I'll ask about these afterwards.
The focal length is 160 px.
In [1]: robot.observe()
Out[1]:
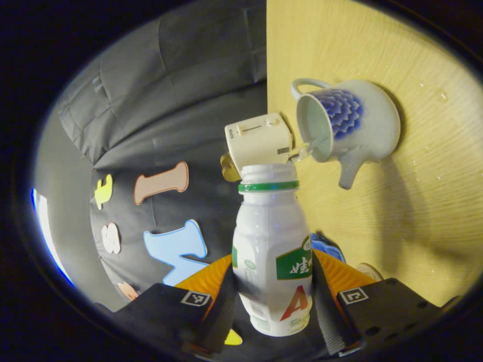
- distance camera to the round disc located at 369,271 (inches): 6.2
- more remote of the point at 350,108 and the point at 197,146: point at 197,146
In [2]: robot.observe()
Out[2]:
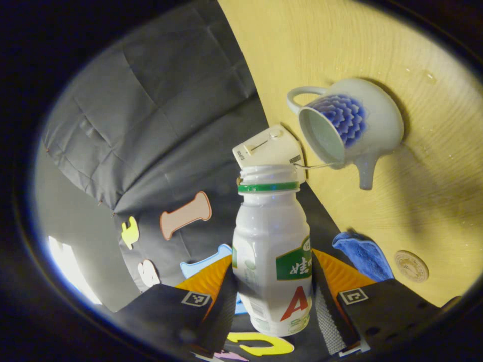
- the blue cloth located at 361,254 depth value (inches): 11.7
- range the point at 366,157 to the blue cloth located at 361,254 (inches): 15.2
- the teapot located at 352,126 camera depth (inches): 3.2
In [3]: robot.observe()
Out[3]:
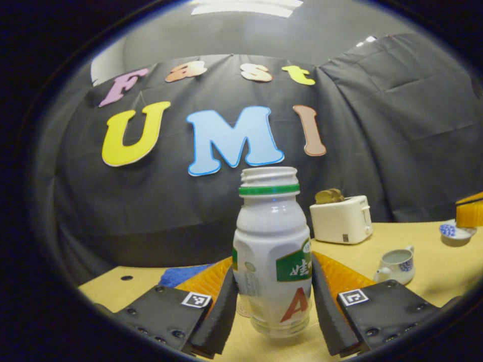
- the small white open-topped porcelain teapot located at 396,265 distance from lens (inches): 4.9
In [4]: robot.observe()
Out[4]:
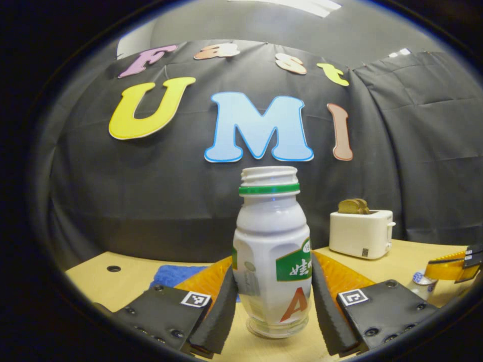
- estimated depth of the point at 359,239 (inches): 14.9
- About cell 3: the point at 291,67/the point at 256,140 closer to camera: point at 256,140
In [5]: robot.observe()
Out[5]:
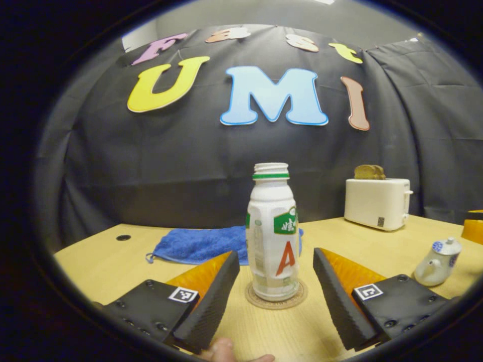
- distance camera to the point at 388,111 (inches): 20.2
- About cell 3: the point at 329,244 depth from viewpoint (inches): 19.6
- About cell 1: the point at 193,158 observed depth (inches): 26.9
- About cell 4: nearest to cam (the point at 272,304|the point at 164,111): point at 272,304
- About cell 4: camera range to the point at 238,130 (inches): 20.3
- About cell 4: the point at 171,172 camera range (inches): 18.9
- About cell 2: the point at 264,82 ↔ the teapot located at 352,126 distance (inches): 15.2
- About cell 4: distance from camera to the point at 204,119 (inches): 19.8
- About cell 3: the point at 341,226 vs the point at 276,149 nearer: point at 341,226
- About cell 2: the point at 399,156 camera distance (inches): 4.2
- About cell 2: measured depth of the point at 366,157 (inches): 3.5
